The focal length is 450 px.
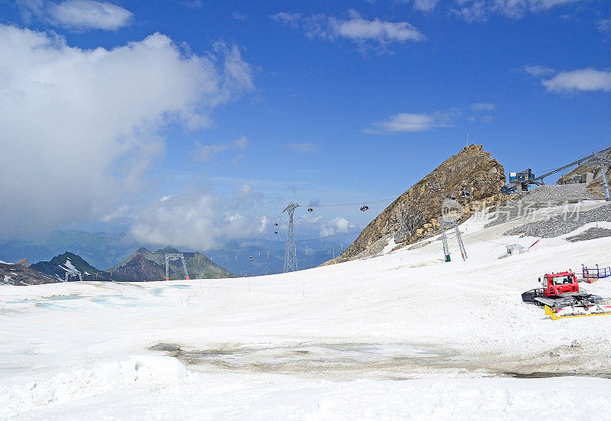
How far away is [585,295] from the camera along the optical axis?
25219mm

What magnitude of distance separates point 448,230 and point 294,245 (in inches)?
1048

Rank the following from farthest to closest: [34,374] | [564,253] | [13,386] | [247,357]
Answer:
[564,253] > [247,357] > [34,374] > [13,386]

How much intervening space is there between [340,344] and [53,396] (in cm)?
1317

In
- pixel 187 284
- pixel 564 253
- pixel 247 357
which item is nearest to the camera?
pixel 247 357

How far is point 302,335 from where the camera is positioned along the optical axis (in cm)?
2503

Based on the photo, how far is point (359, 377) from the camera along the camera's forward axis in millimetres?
16516

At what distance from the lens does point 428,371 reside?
17.0 metres

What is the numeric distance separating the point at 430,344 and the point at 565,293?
32.1ft

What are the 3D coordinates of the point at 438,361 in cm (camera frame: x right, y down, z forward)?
(548, 622, 1880)

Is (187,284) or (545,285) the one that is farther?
(187,284)

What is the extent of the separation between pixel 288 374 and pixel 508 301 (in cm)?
1618

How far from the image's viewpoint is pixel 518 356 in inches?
739

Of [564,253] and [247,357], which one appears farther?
[564,253]

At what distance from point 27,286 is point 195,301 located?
14.6 m

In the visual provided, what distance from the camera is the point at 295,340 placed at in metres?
23.9

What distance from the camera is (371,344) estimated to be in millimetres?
22438

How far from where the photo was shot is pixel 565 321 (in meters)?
22.4

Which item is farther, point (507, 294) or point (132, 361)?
point (507, 294)

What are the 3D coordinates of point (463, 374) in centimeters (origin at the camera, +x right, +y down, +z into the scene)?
(567, 588, 1627)

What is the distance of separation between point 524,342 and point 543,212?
56414 millimetres

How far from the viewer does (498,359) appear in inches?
733

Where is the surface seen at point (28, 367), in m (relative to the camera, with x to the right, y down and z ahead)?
(-11.90, 6.76, 19.53)
